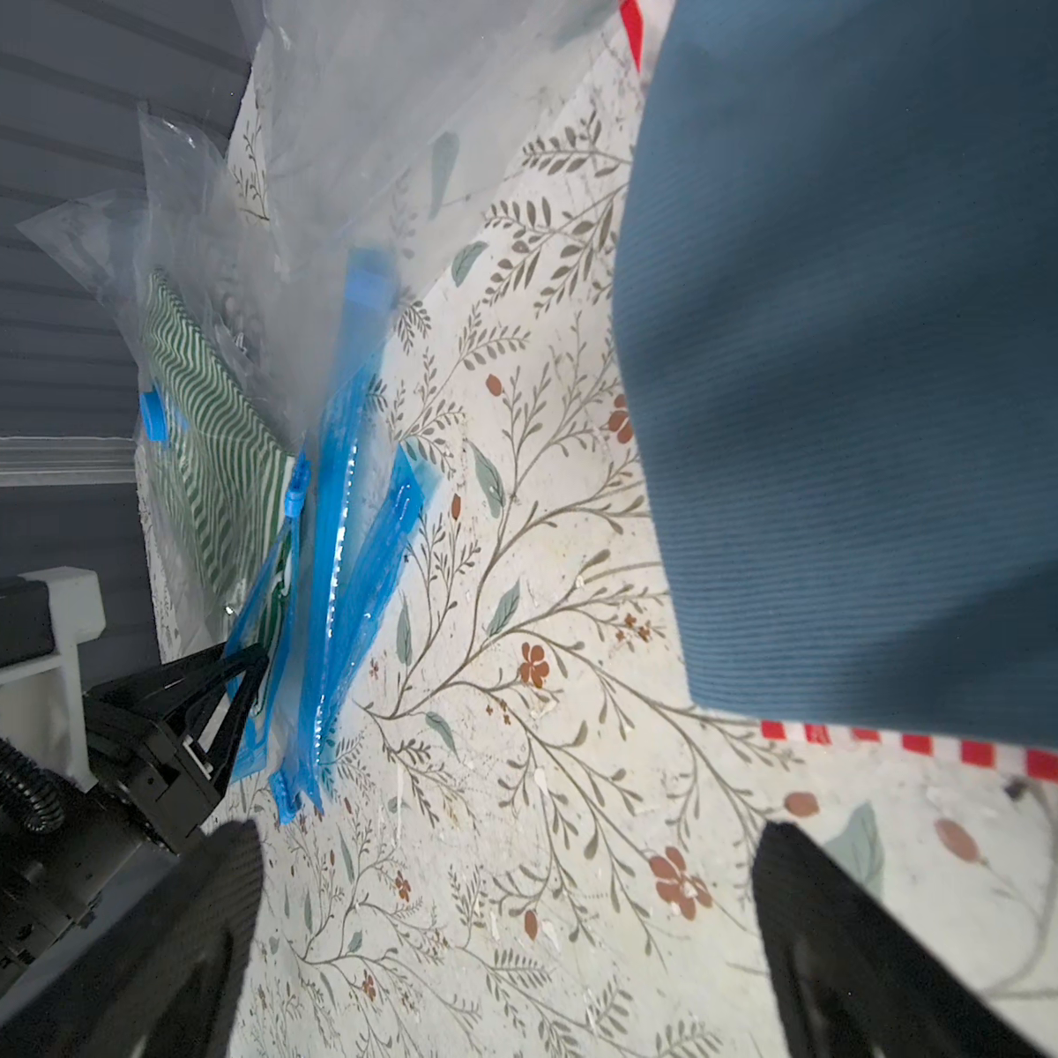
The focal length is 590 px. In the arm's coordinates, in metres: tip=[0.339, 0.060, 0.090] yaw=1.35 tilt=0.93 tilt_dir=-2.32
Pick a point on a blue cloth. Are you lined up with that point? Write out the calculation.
Blue cloth: pixel (1000, 266)
Going straight down, the gripper lands at: (762, 729)
Offset right in the image ≈ 0.048 m
Offset up in the image ≈ 0.088 m
Image right, in the arm's axes = (cos(yaw), sin(yaw)) = (cos(1.35), sin(1.35)) = (0.219, 0.976)
Image up, in the arm's axes = (-sin(yaw), cos(yaw)) = (-0.976, 0.219)
Move = offset right * image right + offset up * image up = 0.048 * (0.219, 0.976) + 0.088 * (-0.976, 0.219) = (-0.075, 0.066) m
Target = tip + move = (0.339, 0.060) + (-0.075, 0.066) = (0.264, 0.126) m
Length of the move = sqrt((-0.075)^2 + 0.066^2) = 0.100 m
Lined up (within 0.02 m)? 0.100 >= 0.02, so no
